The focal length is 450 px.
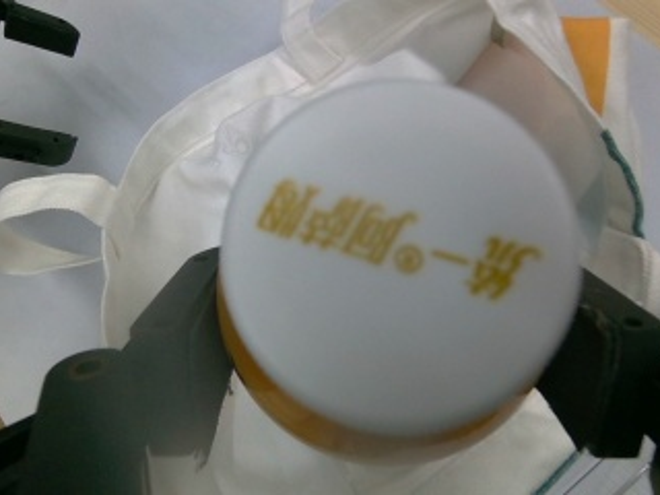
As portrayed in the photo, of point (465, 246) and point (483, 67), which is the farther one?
point (483, 67)

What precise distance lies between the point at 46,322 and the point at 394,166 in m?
0.342

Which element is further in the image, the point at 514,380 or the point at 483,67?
the point at 483,67

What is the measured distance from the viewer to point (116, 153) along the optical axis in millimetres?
338

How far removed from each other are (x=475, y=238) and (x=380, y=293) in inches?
0.70

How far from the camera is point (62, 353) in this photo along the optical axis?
32.2 centimetres

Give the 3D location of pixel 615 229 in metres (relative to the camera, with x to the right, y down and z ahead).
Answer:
(0.109, -0.007, 0.169)

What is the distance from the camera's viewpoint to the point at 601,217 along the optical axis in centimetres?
18.6

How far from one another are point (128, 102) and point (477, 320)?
34.9 cm

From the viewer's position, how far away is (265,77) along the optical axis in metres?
0.276

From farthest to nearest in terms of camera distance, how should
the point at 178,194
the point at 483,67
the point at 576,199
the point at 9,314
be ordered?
the point at 9,314
the point at 178,194
the point at 483,67
the point at 576,199

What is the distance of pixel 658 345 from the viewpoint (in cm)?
7.4

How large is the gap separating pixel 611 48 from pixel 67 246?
365 millimetres

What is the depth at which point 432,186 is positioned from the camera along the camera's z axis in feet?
0.242

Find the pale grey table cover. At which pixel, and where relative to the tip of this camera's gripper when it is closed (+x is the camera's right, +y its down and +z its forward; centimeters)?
(124, 93), offset (-16.9, -12.8, 23.4)

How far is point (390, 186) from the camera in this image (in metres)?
0.074

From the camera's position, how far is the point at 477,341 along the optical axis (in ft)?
0.228

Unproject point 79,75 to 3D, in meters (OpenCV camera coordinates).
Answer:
(-0.200, -0.138, 0.357)
